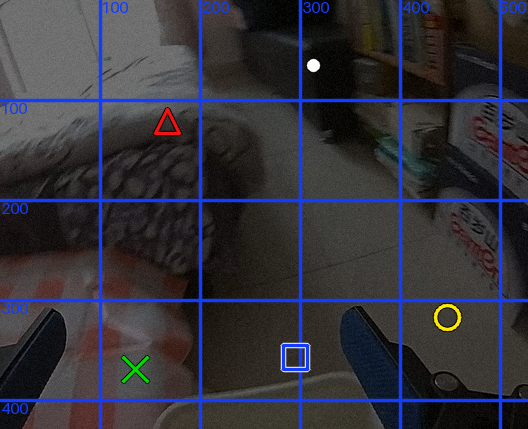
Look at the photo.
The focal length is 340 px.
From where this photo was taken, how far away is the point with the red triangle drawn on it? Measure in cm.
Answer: About 58.5 centimeters
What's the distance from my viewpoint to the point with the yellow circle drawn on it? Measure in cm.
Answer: About 61.1 centimeters
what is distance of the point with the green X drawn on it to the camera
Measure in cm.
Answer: About 33.2 centimeters
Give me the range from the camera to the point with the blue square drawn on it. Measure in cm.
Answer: About 60.4 centimeters
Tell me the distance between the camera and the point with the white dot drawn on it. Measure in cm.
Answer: About 104.8 centimeters
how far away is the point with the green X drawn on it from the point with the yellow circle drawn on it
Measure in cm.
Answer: About 60.0 centimeters
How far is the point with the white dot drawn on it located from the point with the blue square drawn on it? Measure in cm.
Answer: About 88.5 centimeters
